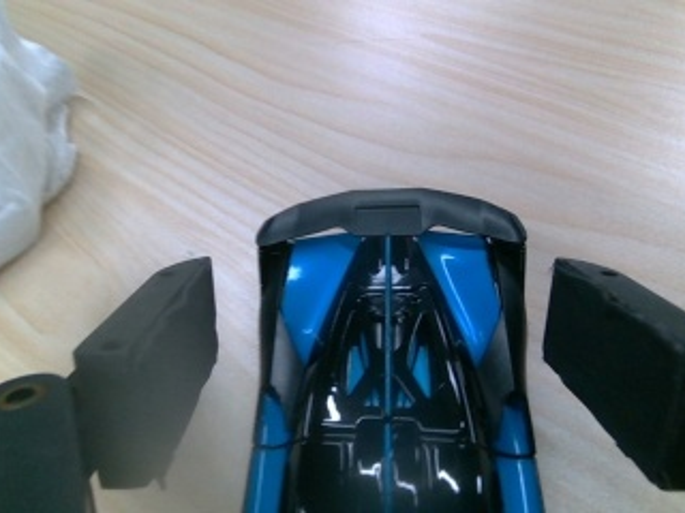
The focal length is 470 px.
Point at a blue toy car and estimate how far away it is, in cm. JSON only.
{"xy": [394, 426], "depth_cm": 8.1}
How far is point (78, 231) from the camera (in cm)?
17.3
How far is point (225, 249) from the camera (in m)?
0.161
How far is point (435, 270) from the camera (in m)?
0.091
